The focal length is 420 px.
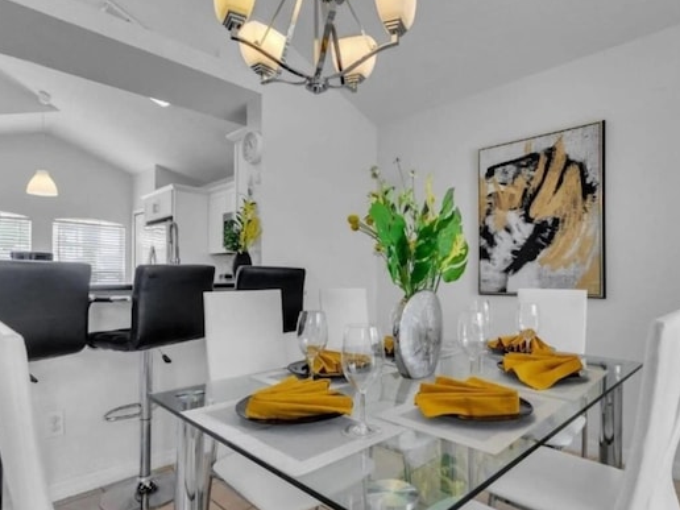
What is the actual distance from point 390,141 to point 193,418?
2392mm

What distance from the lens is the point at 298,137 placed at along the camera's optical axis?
257 cm

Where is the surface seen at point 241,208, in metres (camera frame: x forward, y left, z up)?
(2.59, 0.60, 0.28)

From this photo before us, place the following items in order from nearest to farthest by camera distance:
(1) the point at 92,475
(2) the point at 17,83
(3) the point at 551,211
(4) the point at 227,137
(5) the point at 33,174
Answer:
(2) the point at 17,83, (1) the point at 92,475, (3) the point at 551,211, (4) the point at 227,137, (5) the point at 33,174

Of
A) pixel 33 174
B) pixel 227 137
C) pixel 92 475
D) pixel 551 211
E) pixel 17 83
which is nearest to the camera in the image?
pixel 17 83

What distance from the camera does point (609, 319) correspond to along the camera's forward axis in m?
2.13

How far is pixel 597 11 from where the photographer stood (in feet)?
2.19

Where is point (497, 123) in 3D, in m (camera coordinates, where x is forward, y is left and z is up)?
(2.55, -0.97, 0.81)

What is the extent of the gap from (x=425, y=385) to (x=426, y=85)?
0.74m

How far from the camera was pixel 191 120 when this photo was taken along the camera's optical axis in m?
2.62

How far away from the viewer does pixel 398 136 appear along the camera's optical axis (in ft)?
9.61

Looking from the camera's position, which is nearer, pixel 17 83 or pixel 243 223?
pixel 17 83

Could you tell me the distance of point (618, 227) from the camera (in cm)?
210

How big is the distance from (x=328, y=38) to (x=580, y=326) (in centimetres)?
163

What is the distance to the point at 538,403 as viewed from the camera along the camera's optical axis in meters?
0.99

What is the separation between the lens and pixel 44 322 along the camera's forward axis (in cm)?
148

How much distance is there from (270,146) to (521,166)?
147 cm

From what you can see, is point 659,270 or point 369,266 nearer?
point 659,270

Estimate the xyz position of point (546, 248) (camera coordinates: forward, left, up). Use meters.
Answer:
(2.32, -1.16, 0.04)

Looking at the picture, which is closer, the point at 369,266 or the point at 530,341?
the point at 530,341

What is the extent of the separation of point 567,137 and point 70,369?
2.73 m

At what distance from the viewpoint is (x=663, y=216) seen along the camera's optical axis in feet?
6.45

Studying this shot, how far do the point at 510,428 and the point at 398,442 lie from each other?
0.76ft
